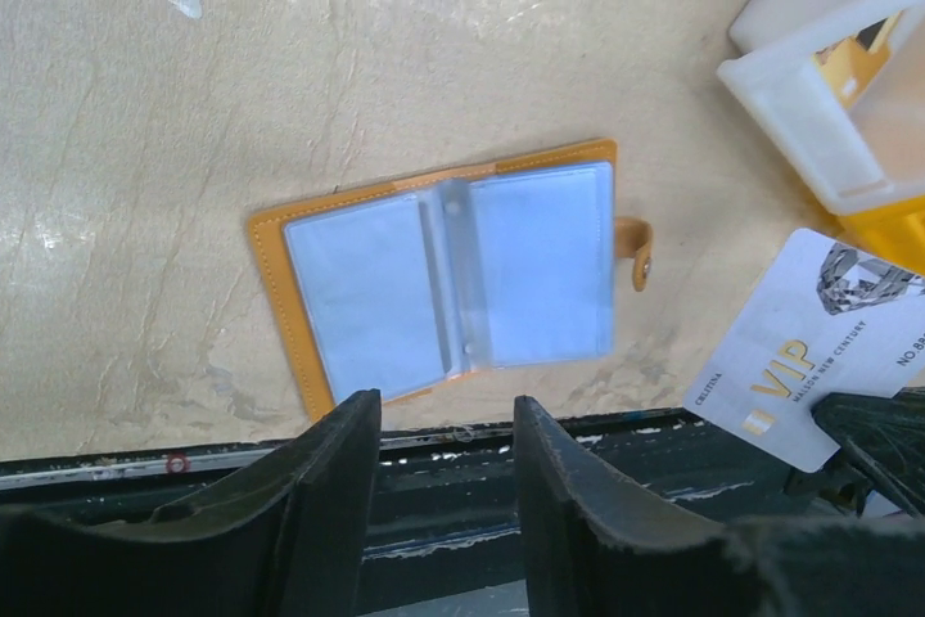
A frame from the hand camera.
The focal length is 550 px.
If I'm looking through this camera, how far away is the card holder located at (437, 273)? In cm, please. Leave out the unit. 23.8
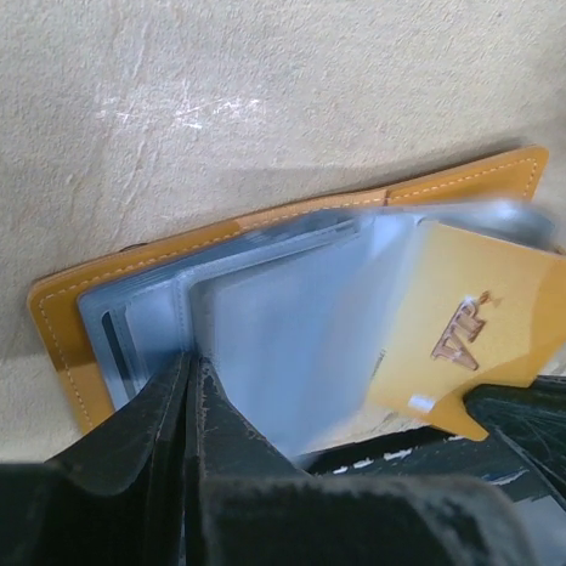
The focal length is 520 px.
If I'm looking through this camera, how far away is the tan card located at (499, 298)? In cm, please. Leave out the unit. 15.9
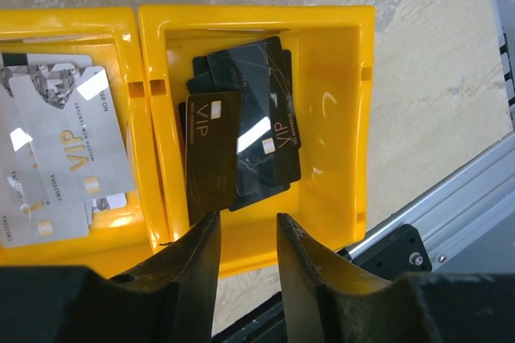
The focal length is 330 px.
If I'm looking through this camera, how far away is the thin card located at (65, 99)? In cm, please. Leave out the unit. 20.7
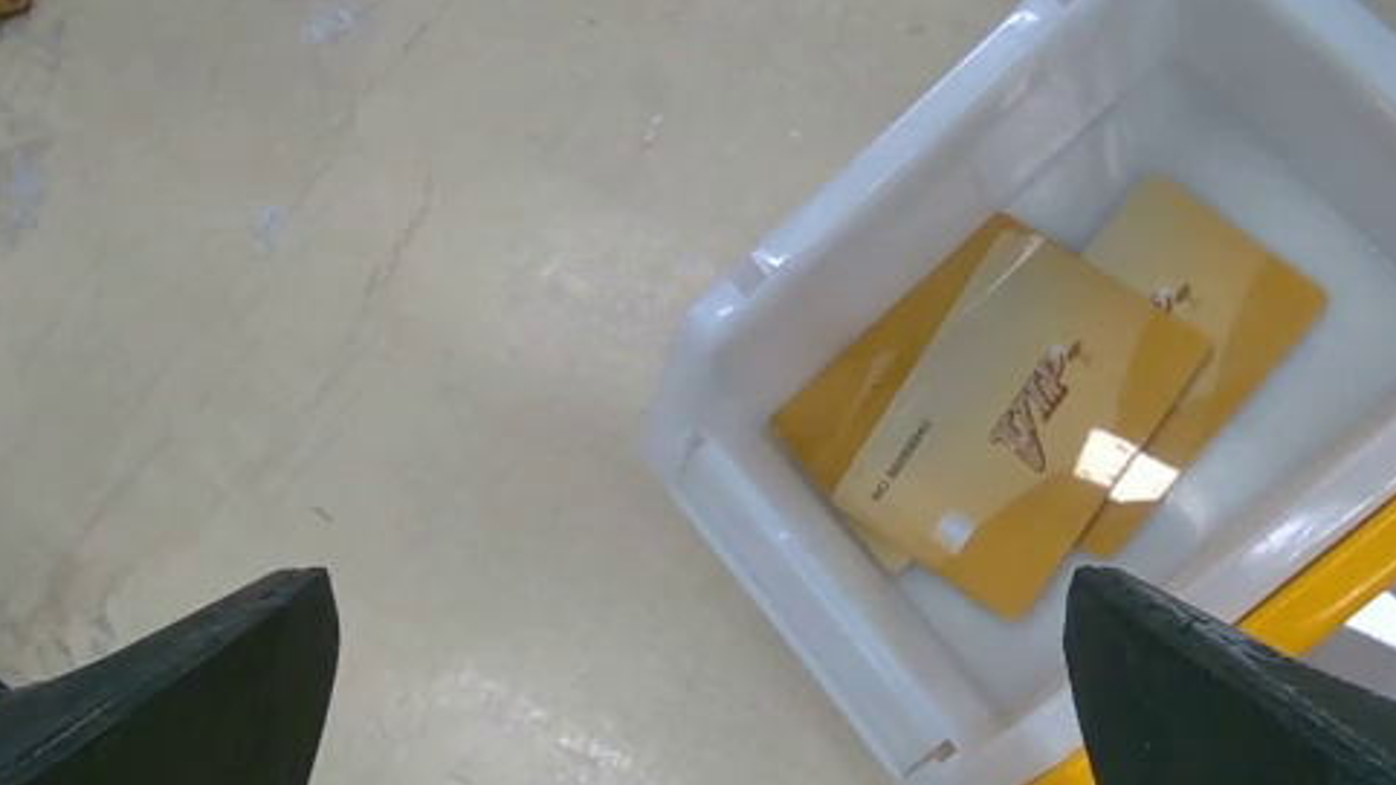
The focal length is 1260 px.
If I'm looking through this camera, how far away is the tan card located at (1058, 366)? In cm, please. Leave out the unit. 31.8
